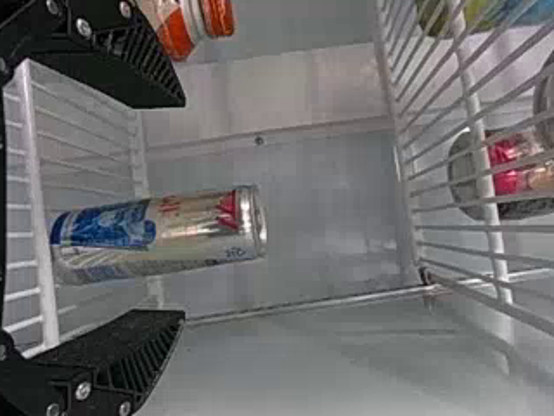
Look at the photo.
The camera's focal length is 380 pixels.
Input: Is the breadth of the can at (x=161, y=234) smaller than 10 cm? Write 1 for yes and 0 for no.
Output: 1
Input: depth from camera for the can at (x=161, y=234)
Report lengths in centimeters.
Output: 23.9 cm.
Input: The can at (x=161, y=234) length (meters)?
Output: 0.136 m.
